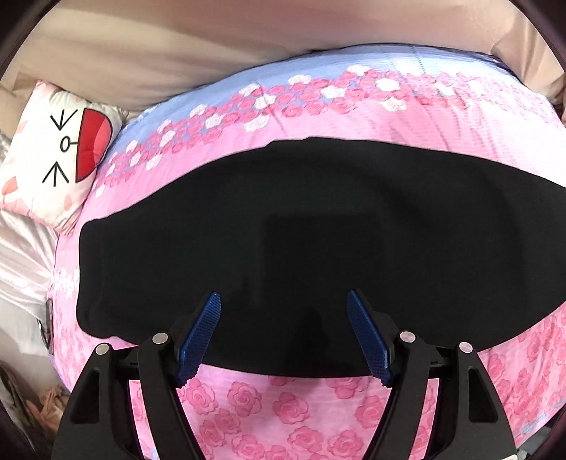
1. Distance between the surface at (465, 161) and the surface at (353, 77) please
(in cm) No need to be exact. Say it as you would aloud.
Twenty-two centimetres.
2. distance from camera to the surface at (240, 392)? (in cm) No need to be exact. Say it as you would aloud.
Sixteen centimetres.
3. Please compare the surface at (278, 201) and the surface at (353, 77) and say which is nearer to the camera.
The surface at (278, 201).
4. Okay, the surface at (465, 161) versus the surface at (141, 226): which one's closer to the camera?
The surface at (465, 161).
5. Quick one: depth of the surface at (467, 250)? (in cm) No need to be exact. Say it as you would aloud.
Fourteen centimetres.
6. What's the depth of the surface at (274, 179) in this frame? (in cm) No need to be exact. Say it as you would aloud.
Twenty-one centimetres.
